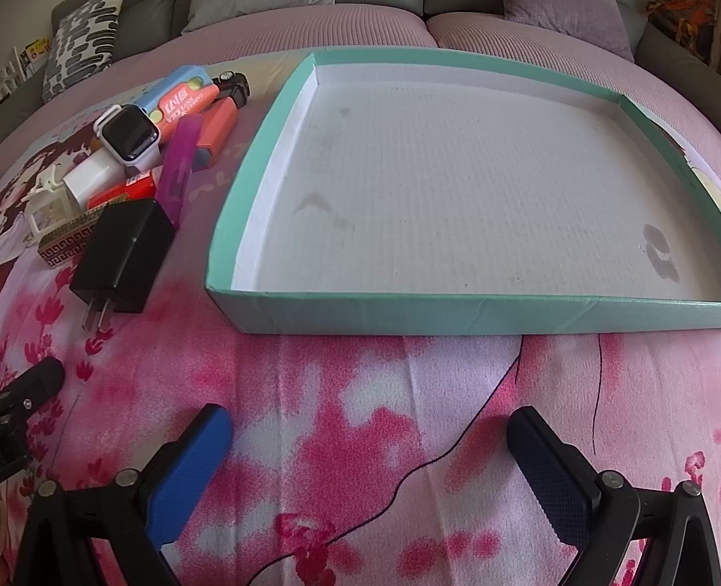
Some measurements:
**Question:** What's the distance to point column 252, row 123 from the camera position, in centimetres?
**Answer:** 22 centimetres

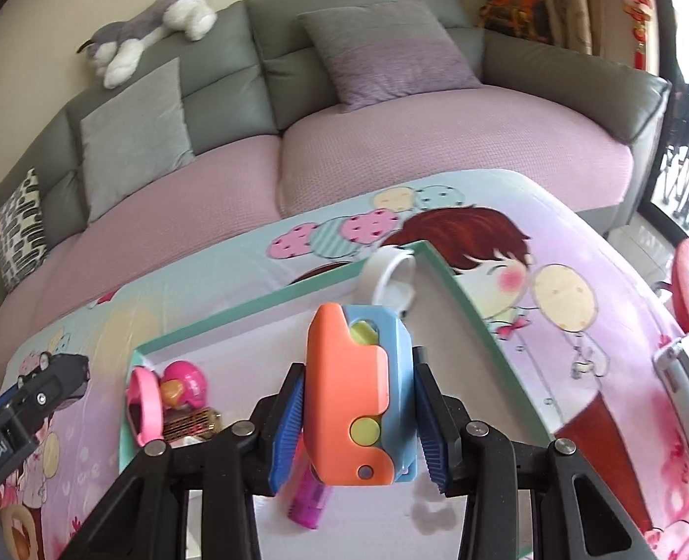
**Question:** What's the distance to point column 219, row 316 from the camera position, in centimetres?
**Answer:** 24 centimetres

